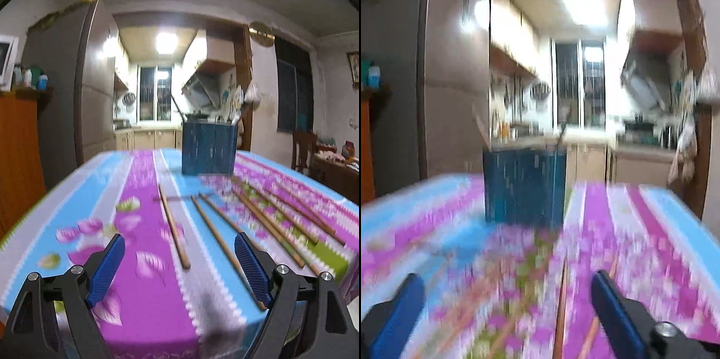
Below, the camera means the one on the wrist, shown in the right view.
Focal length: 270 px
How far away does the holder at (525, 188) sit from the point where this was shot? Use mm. 447 mm
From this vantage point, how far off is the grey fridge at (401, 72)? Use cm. 100.7 cm
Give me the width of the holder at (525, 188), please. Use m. 0.141 m
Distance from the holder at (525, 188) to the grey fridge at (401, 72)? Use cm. 93.7 cm
